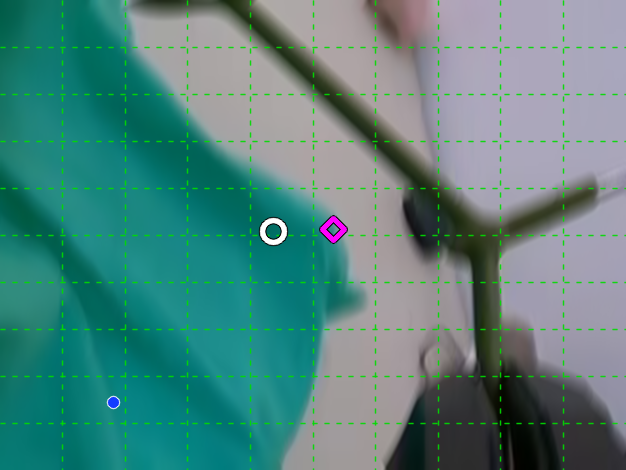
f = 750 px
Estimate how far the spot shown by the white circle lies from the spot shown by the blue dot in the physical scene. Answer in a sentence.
A straight line from the spot shown by the blue dot to the spot shown by the white circle would be 0.136 meters long.

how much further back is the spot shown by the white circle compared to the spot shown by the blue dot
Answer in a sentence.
The depth of the spot shown by the white circle exceeds that of the spot shown by the blue dot by 0.111 meters.

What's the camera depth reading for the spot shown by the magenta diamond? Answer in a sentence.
In camera coordinates, the spot shown by the magenta diamond has a depth of 0.405 meters.

